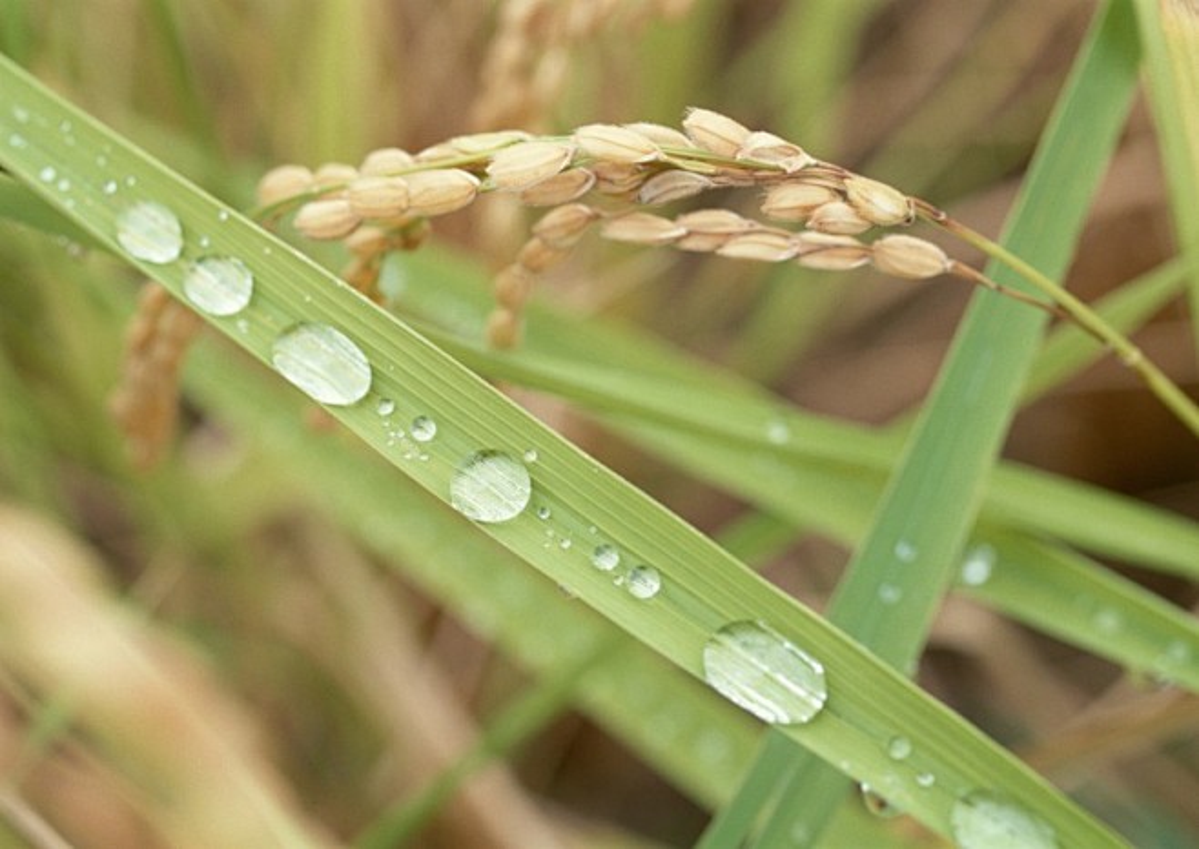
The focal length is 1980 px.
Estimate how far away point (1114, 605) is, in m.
0.208
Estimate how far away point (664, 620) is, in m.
0.158
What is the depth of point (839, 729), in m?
0.162
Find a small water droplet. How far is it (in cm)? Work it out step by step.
Pixel: (764, 673)
Endpoints: (707, 642), (822, 705)
Apparent size = √((822 - 707)² + (705 - 642)²) = 131 px
True size ≈ 1.1 cm
Distance = focal length × true size / apparent size = 1980 × 1.1 / 131 = 16.6 cm
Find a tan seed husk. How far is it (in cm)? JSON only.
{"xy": [527, 164], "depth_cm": 15.1}
